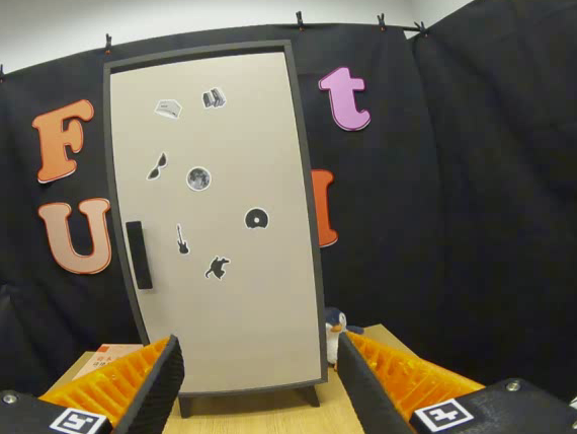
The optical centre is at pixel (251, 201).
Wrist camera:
Express the location of the dark vertical handle relative to the camera as a 3D vector in inches, with the axes being x right, y up, z backward.
Answer:
(-8.0, -4.3, -22.4)
